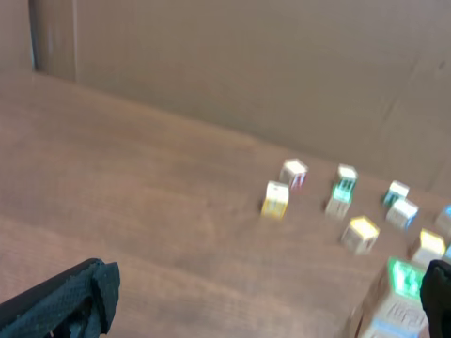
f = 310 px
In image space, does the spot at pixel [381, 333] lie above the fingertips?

No.

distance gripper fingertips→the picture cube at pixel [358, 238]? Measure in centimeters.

32.4 centimeters.

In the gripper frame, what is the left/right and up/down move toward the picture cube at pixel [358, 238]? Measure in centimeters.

Right: 12.7 centimeters, down: 17.8 centimeters.

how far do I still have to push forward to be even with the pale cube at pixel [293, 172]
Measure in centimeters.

35.8 centimeters.

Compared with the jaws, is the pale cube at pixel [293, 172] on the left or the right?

Right.

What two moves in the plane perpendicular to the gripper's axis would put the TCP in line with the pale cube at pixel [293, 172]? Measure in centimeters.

Right: 5.4 centimeters, down: 14.3 centimeters.

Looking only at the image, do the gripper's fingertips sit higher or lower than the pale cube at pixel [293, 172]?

Lower.

